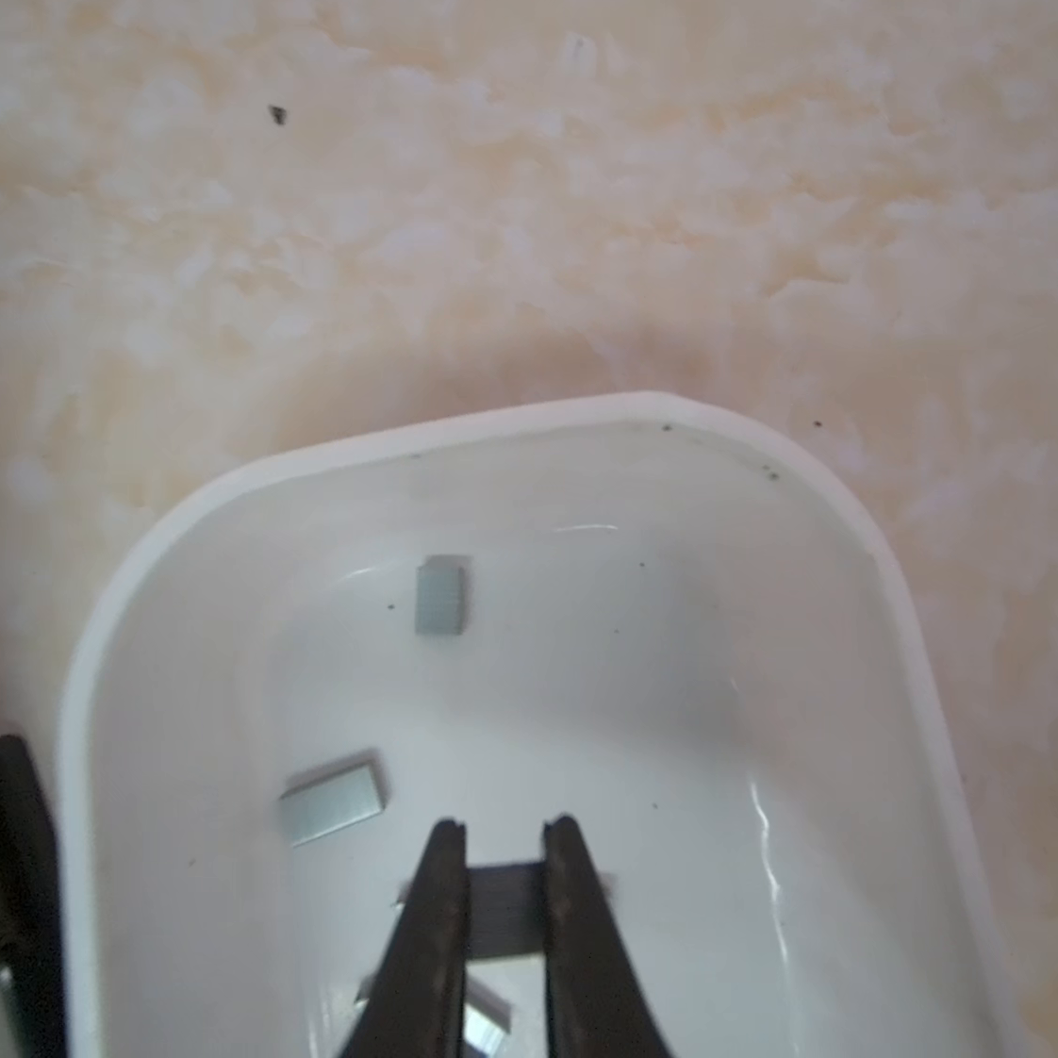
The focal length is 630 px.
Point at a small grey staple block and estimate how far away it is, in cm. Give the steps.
Location: (338, 801)
Edges: (280, 823), (379, 784)
Apparent size = √((379 − 280)² + (823 − 784)²) = 106 px
True size ≈ 2.8 cm
Distance = focal length × true size ÷ apparent size = 630 × 2.8 ÷ 106 = 16.6 cm
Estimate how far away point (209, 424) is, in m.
0.195
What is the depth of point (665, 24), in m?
0.217
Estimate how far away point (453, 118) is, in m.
0.211
